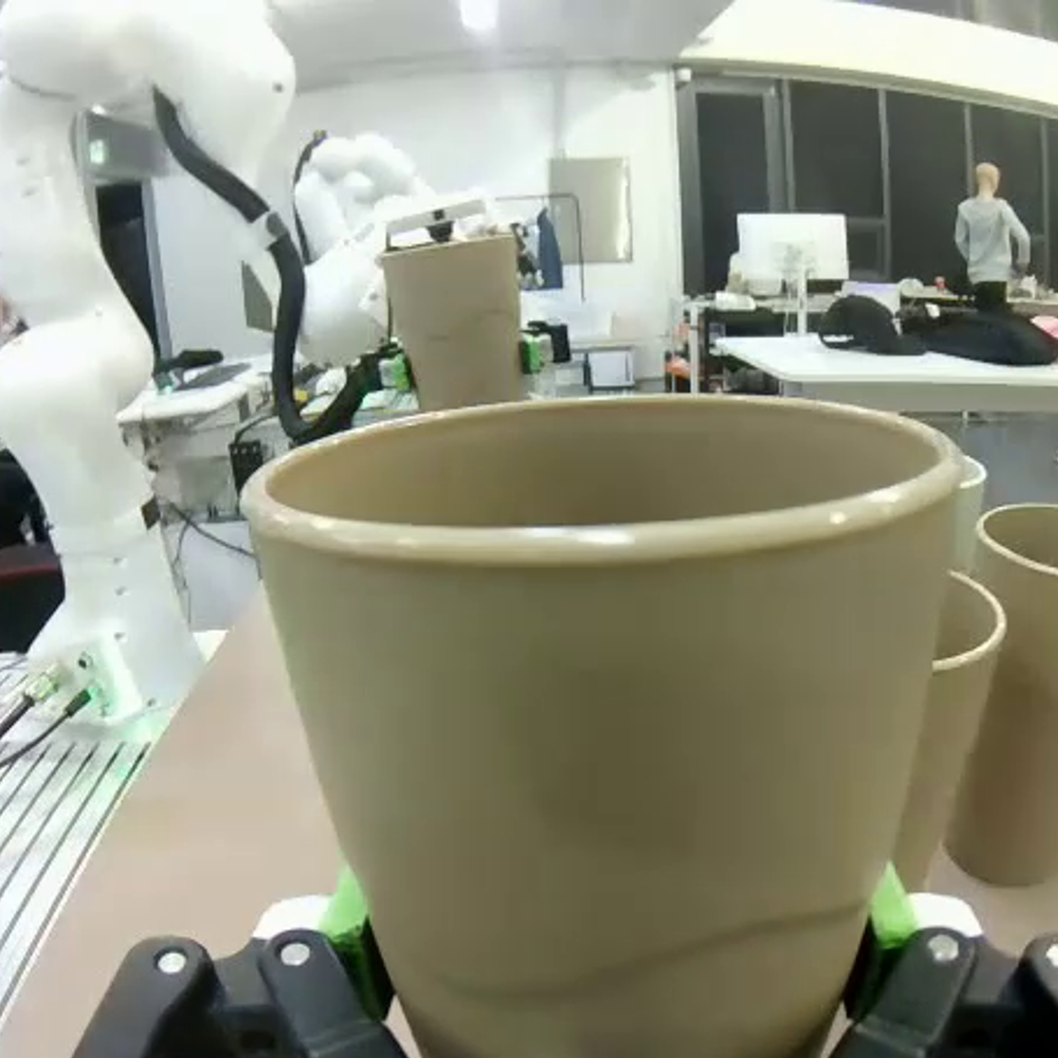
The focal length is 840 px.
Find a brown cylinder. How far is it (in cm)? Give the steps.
Position in the image: (454, 291)
Endpoints: (396, 333), (518, 316)
Size in pixels = √((518 − 396)² + (333 − 316)²) = 123 px
Real size ≈ 7.7 cm
Distance from the camera = focal length × real size ÷ size in pixels = 840 × 7.7 ÷ 123 = 52.6 cm
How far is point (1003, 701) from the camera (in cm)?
30.4
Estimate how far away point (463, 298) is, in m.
0.48
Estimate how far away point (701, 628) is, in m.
0.06
